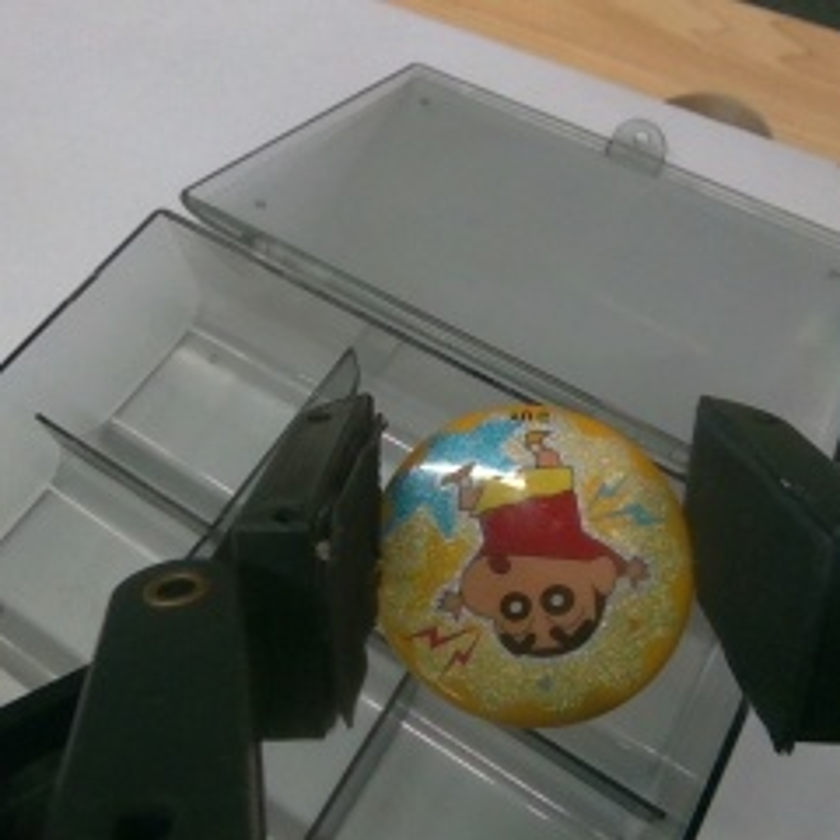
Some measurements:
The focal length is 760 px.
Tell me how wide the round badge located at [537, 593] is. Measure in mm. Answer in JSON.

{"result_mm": 35}

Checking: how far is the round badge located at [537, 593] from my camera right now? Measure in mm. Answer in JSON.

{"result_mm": 83}

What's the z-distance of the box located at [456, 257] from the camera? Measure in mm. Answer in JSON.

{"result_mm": 251}

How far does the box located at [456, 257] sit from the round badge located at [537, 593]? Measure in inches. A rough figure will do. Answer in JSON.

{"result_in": 7}

